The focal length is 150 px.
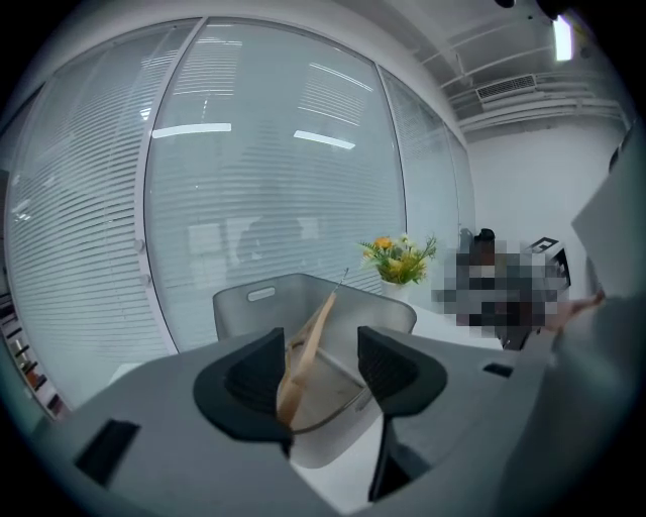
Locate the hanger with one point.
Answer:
[303, 353]

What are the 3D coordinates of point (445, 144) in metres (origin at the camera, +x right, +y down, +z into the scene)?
(1.301, -1.176, 1.141)

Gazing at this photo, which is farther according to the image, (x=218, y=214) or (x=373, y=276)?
(x=373, y=276)

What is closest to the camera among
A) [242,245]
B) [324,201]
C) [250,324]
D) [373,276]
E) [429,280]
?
[250,324]

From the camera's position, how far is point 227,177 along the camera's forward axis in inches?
14.92

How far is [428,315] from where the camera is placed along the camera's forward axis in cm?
54.0

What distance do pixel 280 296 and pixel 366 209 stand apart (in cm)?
50.1

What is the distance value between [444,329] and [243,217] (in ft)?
2.539

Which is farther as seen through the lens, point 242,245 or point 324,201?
point 324,201

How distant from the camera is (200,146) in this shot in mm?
323

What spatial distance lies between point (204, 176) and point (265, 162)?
0.632ft

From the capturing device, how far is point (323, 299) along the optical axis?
0.386 metres

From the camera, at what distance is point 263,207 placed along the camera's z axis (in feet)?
1.452

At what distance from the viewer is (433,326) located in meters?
0.462

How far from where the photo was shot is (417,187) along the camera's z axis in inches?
33.30

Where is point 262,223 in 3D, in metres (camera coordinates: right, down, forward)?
(-0.184, -0.098, 0.447)

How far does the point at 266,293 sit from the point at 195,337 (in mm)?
292

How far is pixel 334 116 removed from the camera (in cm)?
52.2
